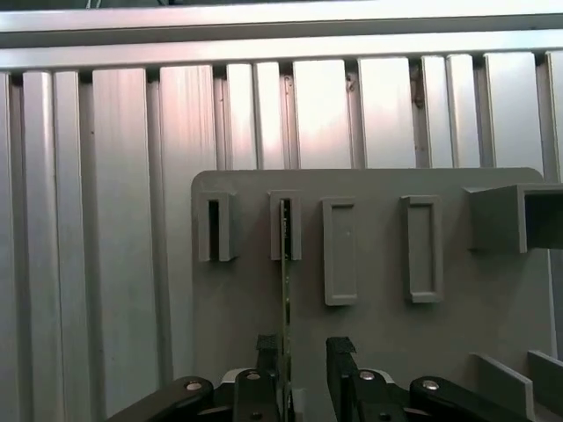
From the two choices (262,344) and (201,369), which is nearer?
(262,344)

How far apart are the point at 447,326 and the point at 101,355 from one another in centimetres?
20.0

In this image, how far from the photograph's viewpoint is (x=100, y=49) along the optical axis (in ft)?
0.67

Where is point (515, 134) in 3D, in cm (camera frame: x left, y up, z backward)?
(-14.4, 5.0, -21.2)

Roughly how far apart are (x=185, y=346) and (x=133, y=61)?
0.17 m

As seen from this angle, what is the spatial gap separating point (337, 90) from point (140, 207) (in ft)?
0.45

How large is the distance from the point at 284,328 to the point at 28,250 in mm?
154

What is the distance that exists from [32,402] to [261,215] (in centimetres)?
16.9

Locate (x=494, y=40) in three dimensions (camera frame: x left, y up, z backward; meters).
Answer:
(-0.133, 0.109, -0.213)

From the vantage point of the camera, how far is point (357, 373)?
4.64 inches

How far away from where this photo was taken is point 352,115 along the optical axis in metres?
0.21

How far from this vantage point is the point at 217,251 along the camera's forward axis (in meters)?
0.18

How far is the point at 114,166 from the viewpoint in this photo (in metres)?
0.20

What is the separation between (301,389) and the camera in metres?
0.19

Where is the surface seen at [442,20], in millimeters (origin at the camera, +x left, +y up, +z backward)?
(-100, 120, -212)

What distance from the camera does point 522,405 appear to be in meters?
0.16

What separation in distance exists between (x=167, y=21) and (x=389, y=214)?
17.3 cm

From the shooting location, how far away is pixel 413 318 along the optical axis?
197 mm

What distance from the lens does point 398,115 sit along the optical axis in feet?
0.69

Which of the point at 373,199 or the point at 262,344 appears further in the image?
the point at 373,199
